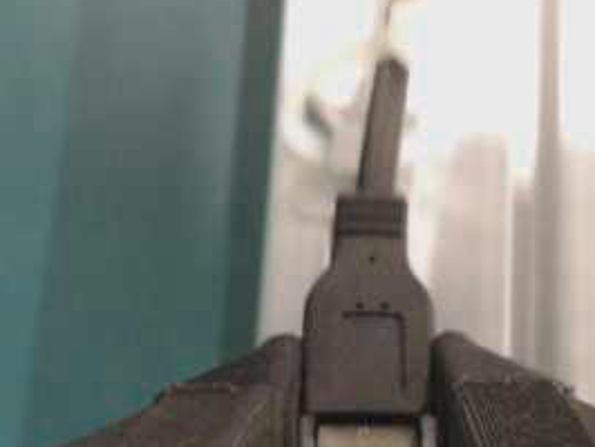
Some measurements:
what is distance of the spot at pixel [74, 298] to the camera
A. 26.6 centimeters
B. 11.6 centimeters
C. 7.7 centimeters
D. 17.6 centimeters
Answer: A.
I'd like to know the distance between the spot at pixel [354, 244] and the spot at pixel [235, 186].
A. 10.9 centimeters
B. 3.1 centimeters
C. 5.8 centimeters
D. 20.5 centimeters
Answer: A.
Say the depth of the spot at pixel [45, 345].
A. 74.9 centimeters
B. 37.3 centimeters
C. 52.8 centimeters
D. 26.3 centimeters
Answer: D.
need distance the spot at pixel [45, 345] to the spot at pixel [74, 298]
Answer: 1.0 centimeters
Which is the more distant of the spot at pixel [392, 253] and the spot at pixel [488, 271]?
A. the spot at pixel [392, 253]
B. the spot at pixel [488, 271]
Answer: B.
Distance from camera: which is greater, the spot at pixel [455, 56] or the spot at pixel [354, 244]?
A. the spot at pixel [455, 56]
B. the spot at pixel [354, 244]
Answer: A.
the depth at the spot at pixel [235, 186]?
A. 17.3 centimeters
B. 7.0 centimeters
C. 11.0 centimeters
D. 27.2 centimeters
Answer: D.
how far away is the spot at pixel [455, 56] from the spot at pixel [392, 253]
A. 4.9 centimeters
B. 21.1 centimeters
C. 10.2 centimeters
Answer: C.
